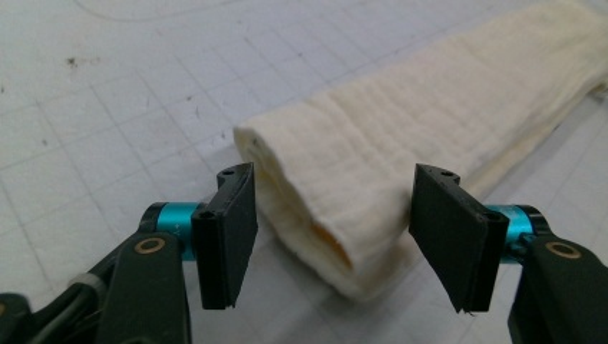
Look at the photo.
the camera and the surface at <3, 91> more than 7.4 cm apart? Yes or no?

Yes

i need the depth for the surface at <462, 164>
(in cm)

That's 11.8 cm.

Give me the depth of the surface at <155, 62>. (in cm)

Depth: 14.8 cm.

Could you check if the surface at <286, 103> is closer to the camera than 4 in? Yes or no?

No

